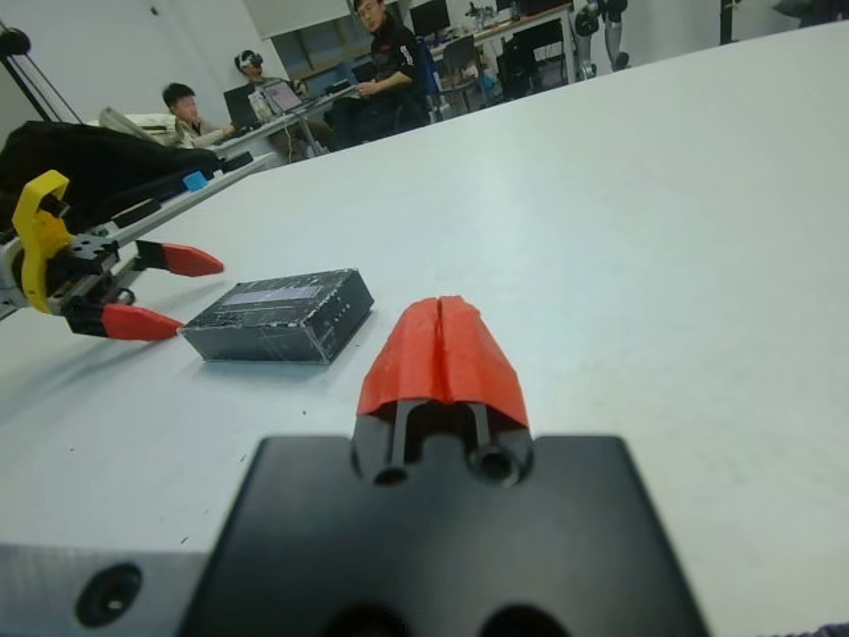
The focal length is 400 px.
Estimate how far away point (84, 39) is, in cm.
256.7
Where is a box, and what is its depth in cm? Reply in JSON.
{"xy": [293, 319], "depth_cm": 20.6}
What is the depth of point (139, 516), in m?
0.17
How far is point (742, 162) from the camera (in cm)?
24.2
